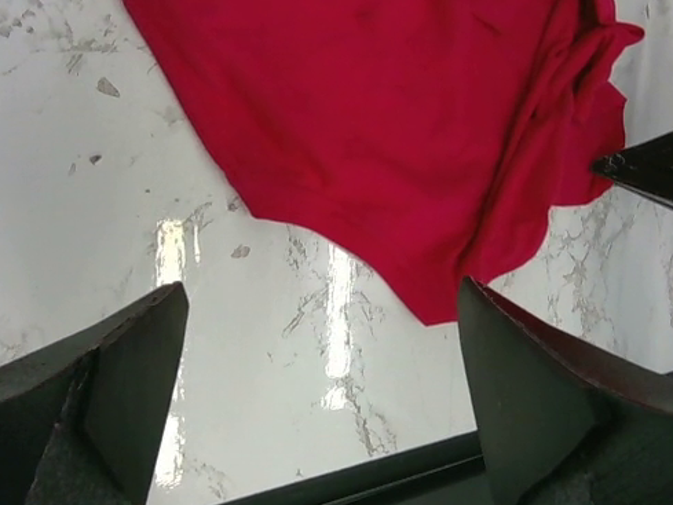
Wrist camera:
the surface at (x=578, y=106) → the surface at (x=658, y=127) length: 16.9 centimetres
the surface at (x=658, y=127) vs the surface at (x=578, y=106) closest: the surface at (x=578, y=106)
depth order the surface at (x=446, y=456) vs the surface at (x=314, y=185) - farther: the surface at (x=446, y=456)
